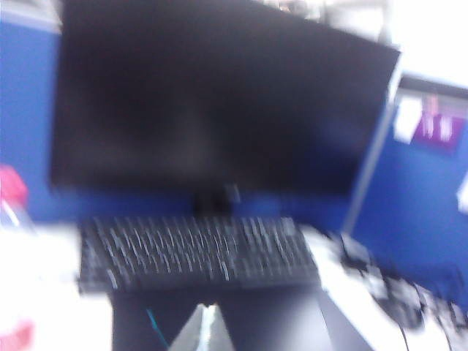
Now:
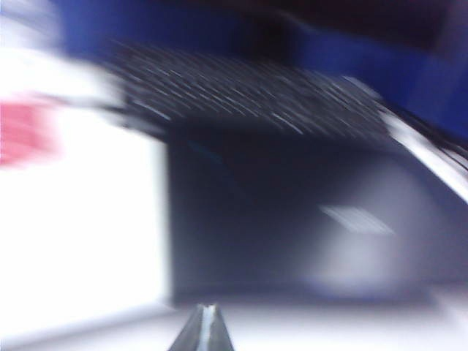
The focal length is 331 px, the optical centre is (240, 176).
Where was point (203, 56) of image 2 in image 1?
[149, 218]
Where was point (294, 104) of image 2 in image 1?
[223, 252]
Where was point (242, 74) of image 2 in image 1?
[180, 230]
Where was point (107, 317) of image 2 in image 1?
out of view
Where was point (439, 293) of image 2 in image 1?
out of view
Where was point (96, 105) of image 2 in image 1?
[56, 276]
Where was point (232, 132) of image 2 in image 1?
[169, 291]
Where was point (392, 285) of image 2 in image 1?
out of view
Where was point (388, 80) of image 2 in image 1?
[307, 206]
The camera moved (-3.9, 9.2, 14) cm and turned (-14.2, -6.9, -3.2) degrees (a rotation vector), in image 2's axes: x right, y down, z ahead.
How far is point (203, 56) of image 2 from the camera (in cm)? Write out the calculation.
In image 1: (149, 218)
Lens distortion: small
Corrected for the turn = (149, 218) rotated by (14.2, 6.9, 3.2) degrees = (191, 132)
Parallax in y = 132 − 56 = 76 px
Pixels from centre = 132 − 176 = -44 px
Depth = (focal length × move down − pixels from centre × move ahead) / parallax = (331 × 9.2 − (-44) × 14) / 76 = (3045.2 − (-616)) / 76 = 3661.2 / 76 = 48.2 cm
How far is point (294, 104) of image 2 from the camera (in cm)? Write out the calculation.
In image 1: (223, 252)
Lens distortion: small
Corrected for the turn = (223, 252) rotated by (14.2, 6.9, 3.2) degrees = (261, 169)
Parallax in y = 169 − 104 = 65 px
Pixels from centre = 169 − 176 = -7 px
Depth = (focal length × move down − pixels from centre × move ahead) / parallax = (331 × 9.2 − (-7) × 14) / 65 = (3045.2 − (-98)) / 65 = 3143.2 / 65 = 48.4 cm
